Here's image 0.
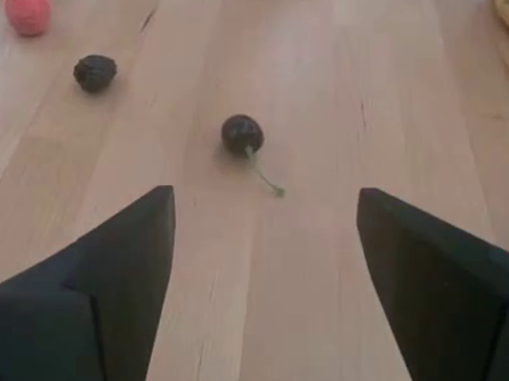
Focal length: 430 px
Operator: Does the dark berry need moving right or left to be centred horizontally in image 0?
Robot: right
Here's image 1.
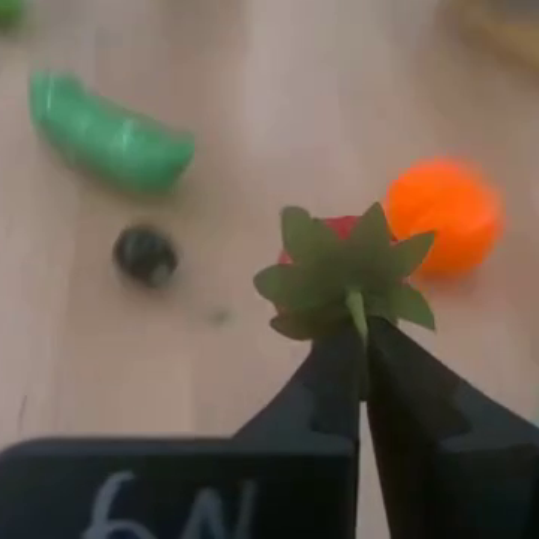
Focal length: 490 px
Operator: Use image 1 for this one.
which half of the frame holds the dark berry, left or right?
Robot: left
